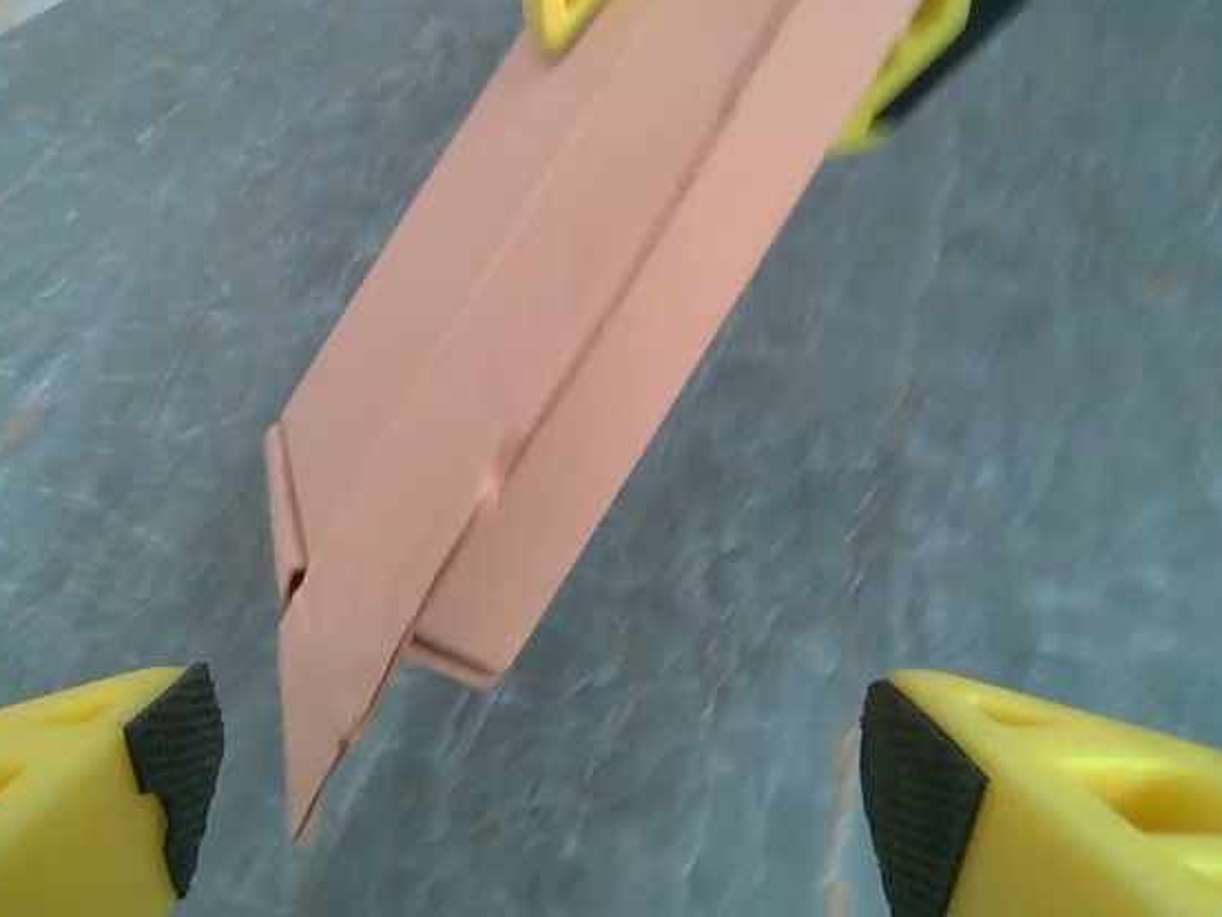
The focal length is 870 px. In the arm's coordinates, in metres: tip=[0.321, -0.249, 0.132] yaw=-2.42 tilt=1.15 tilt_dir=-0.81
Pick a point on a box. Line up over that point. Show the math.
Box: at (585, 297)
Going straight down, the gripper lands at: (589, 908)
Gap right in the picture ≈ 0.007 m
Gap up in the picture ≈ 0.061 m
Picture right, in the arm's axes = (cos(yaw), sin(yaw)) = (cos(-2.42), sin(-2.42)) = (-0.751, -0.661)
Picture up, in the arm's axes = (-sin(yaw), cos(yaw)) = (0.661, -0.751)
Move = gap right * picture right + gap up * picture up = 0.007 * (-0.751, -0.661) + 0.061 * (0.661, -0.751) = (0.035, -0.050) m
Target = tip + move = (0.321, -0.249) + (0.035, -0.050) = (0.356, -0.299) m
Length of the move = sqrt(0.035^2 + (-0.050)^2) = 0.061 m
Lined up to begin with (within 0.02 m)? 0.061 >= 0.02, so no
